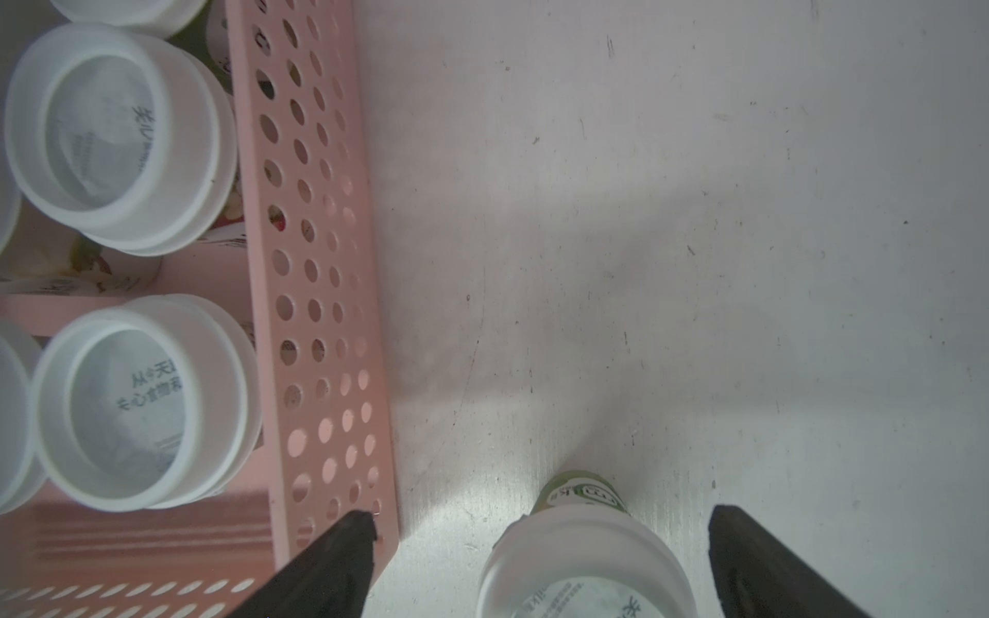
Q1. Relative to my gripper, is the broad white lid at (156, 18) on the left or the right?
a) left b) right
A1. a

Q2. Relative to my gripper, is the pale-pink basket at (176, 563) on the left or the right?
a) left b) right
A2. a

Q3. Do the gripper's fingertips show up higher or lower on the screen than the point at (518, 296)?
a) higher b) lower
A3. b

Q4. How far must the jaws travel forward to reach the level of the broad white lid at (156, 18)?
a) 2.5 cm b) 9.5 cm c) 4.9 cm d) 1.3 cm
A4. b

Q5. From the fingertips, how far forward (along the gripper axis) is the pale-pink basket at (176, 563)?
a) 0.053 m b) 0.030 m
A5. a

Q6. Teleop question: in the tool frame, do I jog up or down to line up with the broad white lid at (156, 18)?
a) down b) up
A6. b

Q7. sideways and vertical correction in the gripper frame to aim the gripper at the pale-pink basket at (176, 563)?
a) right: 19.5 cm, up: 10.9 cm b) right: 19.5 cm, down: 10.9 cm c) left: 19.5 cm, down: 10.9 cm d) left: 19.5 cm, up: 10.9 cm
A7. c

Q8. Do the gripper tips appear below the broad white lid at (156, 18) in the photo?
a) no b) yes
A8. b

